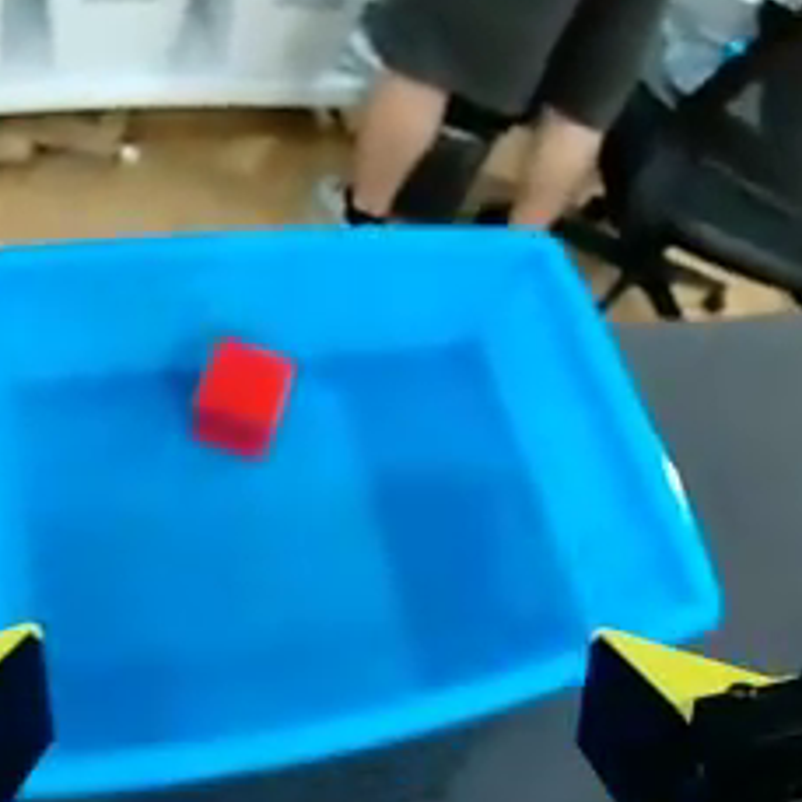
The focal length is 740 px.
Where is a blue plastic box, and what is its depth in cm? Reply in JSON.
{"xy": [467, 506], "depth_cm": 29.2}
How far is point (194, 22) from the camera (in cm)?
129.6
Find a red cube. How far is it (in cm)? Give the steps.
Position in the image: (250, 383)
Edge pixels: (224, 446), (257, 349)
Apparent size = √((257 - 224)² + (446 - 349)²) = 102 px
Physical size ≈ 3.8 cm
Distance = focal length × physical size / apparent size = 740 × 3.8 / 102 = 27.6 cm
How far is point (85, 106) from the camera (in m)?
1.27
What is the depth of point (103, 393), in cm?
28.0
